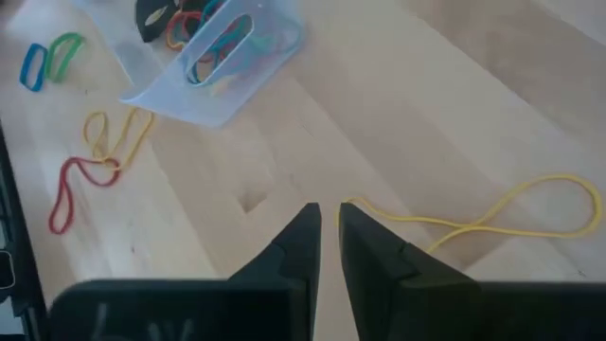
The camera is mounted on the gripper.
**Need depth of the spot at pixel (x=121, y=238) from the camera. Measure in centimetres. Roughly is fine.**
Somewhere near 28 cm.

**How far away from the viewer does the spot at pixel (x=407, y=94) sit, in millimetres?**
Its depth is about 204 mm.

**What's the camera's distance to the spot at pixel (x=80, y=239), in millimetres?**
The spot at pixel (x=80, y=239) sits about 295 mm away.

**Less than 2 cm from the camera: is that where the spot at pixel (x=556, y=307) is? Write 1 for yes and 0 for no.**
0

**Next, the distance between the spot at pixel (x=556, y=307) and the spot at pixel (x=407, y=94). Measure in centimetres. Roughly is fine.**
Just about 19 cm.

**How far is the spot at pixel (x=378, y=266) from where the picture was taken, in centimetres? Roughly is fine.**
It's roughly 7 cm from the lens.

